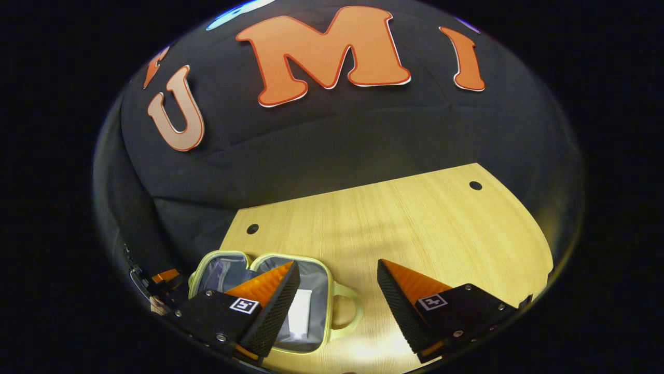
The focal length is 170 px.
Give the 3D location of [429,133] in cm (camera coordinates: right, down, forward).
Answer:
(30.0, -20.7, 42.5)

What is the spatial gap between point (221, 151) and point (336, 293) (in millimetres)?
530

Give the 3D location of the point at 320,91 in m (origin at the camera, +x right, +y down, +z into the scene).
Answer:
(-0.029, -0.264, 0.318)

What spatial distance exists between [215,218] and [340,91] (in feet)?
2.47

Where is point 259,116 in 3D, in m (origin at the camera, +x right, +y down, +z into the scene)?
(-0.184, -0.215, 0.349)

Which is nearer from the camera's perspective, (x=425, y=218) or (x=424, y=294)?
(x=424, y=294)

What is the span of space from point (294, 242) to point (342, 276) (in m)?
0.20

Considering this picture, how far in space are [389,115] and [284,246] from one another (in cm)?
53.4

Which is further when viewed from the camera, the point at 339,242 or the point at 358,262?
the point at 339,242

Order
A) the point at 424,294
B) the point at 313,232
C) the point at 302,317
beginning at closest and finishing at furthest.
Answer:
the point at 424,294, the point at 302,317, the point at 313,232

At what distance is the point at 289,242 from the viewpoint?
1.626 feet

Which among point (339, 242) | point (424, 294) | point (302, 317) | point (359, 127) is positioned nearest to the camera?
point (424, 294)

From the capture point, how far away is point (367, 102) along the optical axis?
349 millimetres

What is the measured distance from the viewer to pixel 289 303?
10.1 cm

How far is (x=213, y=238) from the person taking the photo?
65.0cm

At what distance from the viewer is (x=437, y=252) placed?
34.7 cm

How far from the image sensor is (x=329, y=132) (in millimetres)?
415

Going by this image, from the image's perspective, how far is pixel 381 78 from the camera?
0.959 ft

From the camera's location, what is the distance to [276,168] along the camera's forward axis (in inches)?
19.39

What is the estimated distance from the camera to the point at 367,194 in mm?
590

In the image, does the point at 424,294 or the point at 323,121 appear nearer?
the point at 424,294

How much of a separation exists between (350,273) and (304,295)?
0.435 ft

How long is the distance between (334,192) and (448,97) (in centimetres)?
55.6
